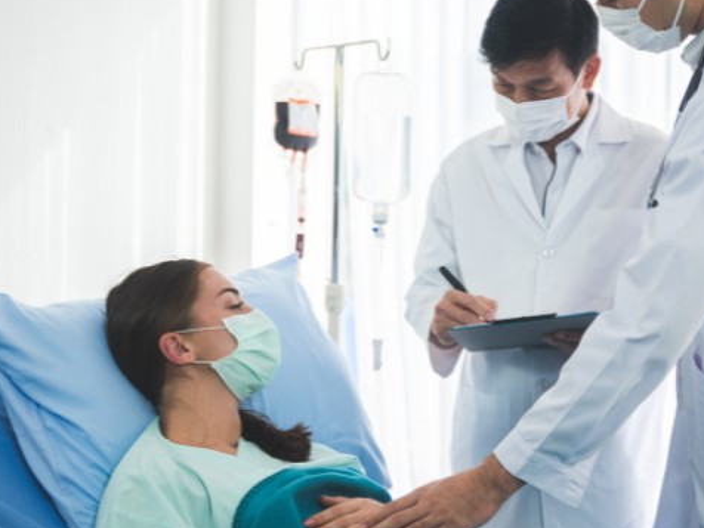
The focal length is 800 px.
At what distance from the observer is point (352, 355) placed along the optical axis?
2.57 m

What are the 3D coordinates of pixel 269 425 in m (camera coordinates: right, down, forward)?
(-0.15, 0.29, 1.44)

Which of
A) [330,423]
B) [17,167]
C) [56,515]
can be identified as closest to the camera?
[56,515]

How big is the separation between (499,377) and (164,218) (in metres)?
1.48

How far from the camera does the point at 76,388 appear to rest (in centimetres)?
130

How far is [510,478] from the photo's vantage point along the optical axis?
1.08 metres

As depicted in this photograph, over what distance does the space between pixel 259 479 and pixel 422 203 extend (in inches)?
55.4

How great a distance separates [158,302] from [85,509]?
361mm

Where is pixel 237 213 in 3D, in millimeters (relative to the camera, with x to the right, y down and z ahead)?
(-411, -181, 2877)

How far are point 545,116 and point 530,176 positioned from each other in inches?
5.8

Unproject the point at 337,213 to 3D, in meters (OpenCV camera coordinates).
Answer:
(-0.04, -0.15, 2.38)

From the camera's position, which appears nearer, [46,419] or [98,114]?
[46,419]

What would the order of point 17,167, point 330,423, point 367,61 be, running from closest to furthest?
point 330,423 → point 17,167 → point 367,61

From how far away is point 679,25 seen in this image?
3.73 ft

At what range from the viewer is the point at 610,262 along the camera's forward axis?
1.51 metres

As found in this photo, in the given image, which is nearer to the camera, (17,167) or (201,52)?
(17,167)

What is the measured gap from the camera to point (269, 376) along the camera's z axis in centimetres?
142

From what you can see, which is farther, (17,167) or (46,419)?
(17,167)

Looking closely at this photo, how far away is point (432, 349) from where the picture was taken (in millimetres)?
1706

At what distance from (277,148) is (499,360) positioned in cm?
149

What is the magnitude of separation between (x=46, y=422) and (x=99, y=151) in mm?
1373

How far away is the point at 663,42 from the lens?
46.3 inches

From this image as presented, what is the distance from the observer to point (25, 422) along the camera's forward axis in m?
1.23
